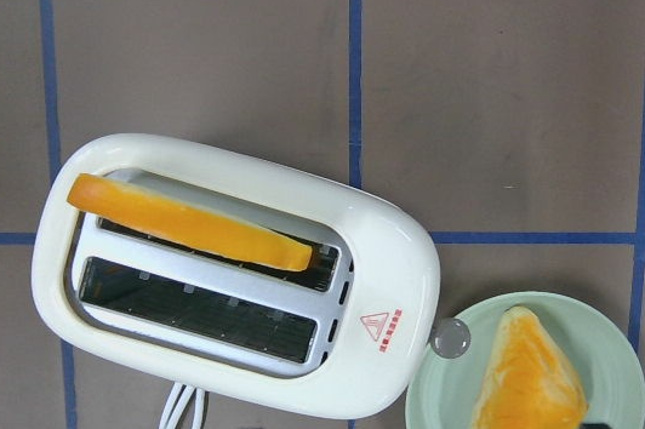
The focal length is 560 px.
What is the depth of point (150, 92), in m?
0.450
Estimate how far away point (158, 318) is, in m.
0.319
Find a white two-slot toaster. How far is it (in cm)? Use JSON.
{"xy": [324, 341], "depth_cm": 31.2}
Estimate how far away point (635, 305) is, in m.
0.479
